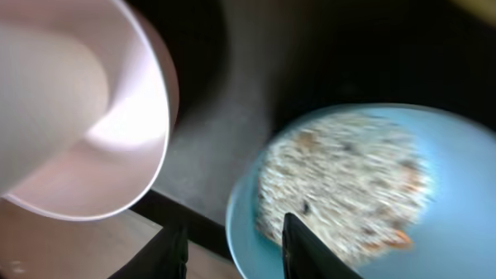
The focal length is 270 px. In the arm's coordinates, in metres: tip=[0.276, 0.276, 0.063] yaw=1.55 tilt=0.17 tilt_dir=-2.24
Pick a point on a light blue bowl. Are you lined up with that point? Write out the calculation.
Light blue bowl: at (449, 262)
Where the gripper would land: (245, 158)
Gap right in the picture ≈ 0.115 m
Gap up in the picture ≈ -0.047 m
Picture right, in the arm's axes = (cos(yaw), sin(yaw)) = (cos(1.55), sin(1.55)) = (0.021, 1.000)
Picture up, in the arm's axes = (-sin(yaw), cos(yaw)) = (-1.000, 0.021)
Move = gap right × picture right + gap up × picture up = 0.115 × (0.021, 1.000) + (-0.047) × (-1.000, 0.021) = (0.049, 0.114) m
Goal = tip + move = (0.276, 0.276) + (0.049, 0.114) = (0.325, 0.390) m
Distance to move = √(0.049² + 0.114²) = 0.124 m
Lined up (within 0.02 m)? 0.124 ≥ 0.02, so no
